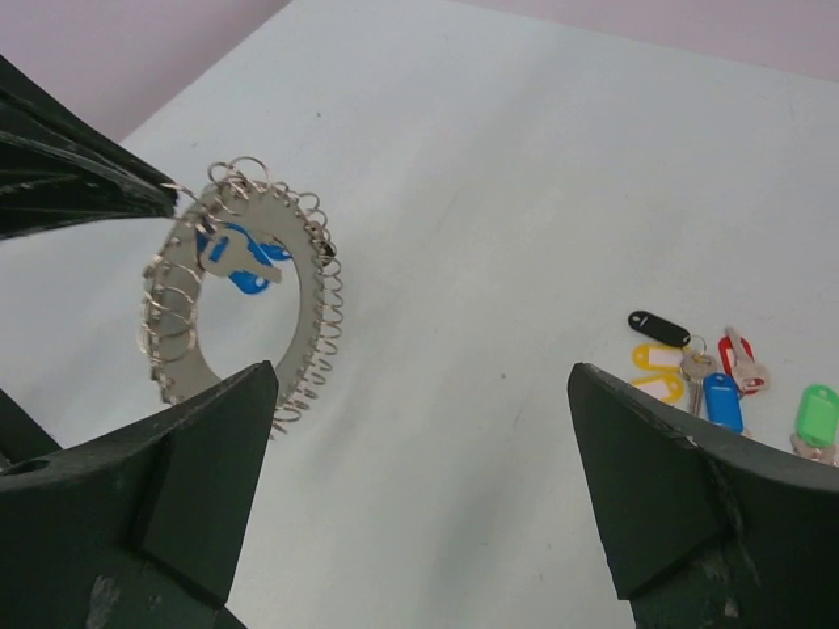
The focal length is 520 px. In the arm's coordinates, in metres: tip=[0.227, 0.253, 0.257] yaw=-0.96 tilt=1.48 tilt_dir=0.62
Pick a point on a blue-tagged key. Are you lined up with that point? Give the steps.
Blue-tagged key: at (721, 387)
Spot straight below the gripper: (485, 536)
Offset right in the image: about 0.178 m
Offset up in the image: about 0.092 m
Image right, in the arm's axes = (cos(yaw), sin(yaw)) = (cos(-0.96), sin(-0.96)) = (0.574, -0.819)
Image up, in the arm's axes = (-sin(yaw), cos(yaw)) = (0.819, 0.574)
Move = offset right * image right + offset up * image up = 0.178 * (0.574, -0.819) + 0.092 * (0.819, 0.574) = (0.178, -0.093) m
New position = tip + move = (0.227, 0.253) + (0.178, -0.093) = (0.405, 0.160) m
Distance to move = sqrt(0.178^2 + (-0.093)^2) = 0.201 m
Lined up (within 0.02 m)? 0.201 >= 0.02, so no
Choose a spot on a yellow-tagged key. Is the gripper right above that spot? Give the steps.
Yellow-tagged key: at (648, 357)
Spot straight below the gripper: (485, 536)
Offset right in the image: about 0.134 m
Offset up in the image: about 0.123 m
Image right, in the arm's axes = (cos(yaw), sin(yaw)) = (cos(-0.96), sin(-0.96)) = (0.574, -0.819)
Image up, in the arm's axes = (-sin(yaw), cos(yaw)) = (0.819, 0.574)
Move = offset right * image right + offset up * image up = 0.134 * (0.574, -0.819) + 0.123 * (0.819, 0.574) = (0.178, -0.039) m
New position = tip + move = (0.227, 0.253) + (0.178, -0.039) = (0.405, 0.214) m
Distance to move = sqrt(0.178^2 + (-0.039)^2) = 0.182 m
Lined up (within 0.02 m)? 0.182 >= 0.02, so no
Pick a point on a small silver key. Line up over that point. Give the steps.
Small silver key: at (698, 366)
Spot straight below the gripper: (485, 536)
Offset right in the image: about 0.167 m
Offset up in the image: about 0.111 m
Image right, in the arm's axes = (cos(yaw), sin(yaw)) = (cos(-0.96), sin(-0.96)) = (0.574, -0.819)
Image up, in the arm's axes = (-sin(yaw), cos(yaw)) = (0.819, 0.574)
Move = offset right * image right + offset up * image up = 0.167 * (0.574, -0.819) + 0.111 * (0.819, 0.574) = (0.187, -0.073) m
New position = tip + move = (0.227, 0.253) + (0.187, -0.073) = (0.414, 0.180) m
Distance to move = sqrt(0.187^2 + (-0.073)^2) = 0.201 m
Lined up already (within 0.02 m)? 0.201 >= 0.02, so no
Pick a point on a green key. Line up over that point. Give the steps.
Green key: at (817, 422)
Spot straight below the gripper: (485, 536)
Offset right in the image: about 0.232 m
Offset up in the image: about 0.063 m
Image right, in the arm's axes = (cos(yaw), sin(yaw)) = (cos(-0.96), sin(-0.96)) = (0.574, -0.819)
Image up, in the arm's axes = (-sin(yaw), cos(yaw)) = (0.819, 0.574)
Move = offset right * image right + offset up * image up = 0.232 * (0.574, -0.819) + 0.063 * (0.819, 0.574) = (0.185, -0.154) m
New position = tip + move = (0.227, 0.253) + (0.185, -0.154) = (0.412, 0.099) m
Distance to move = sqrt(0.185^2 + (-0.154)^2) = 0.241 m
Lined up already (within 0.02 m)? 0.241 >= 0.02, so no
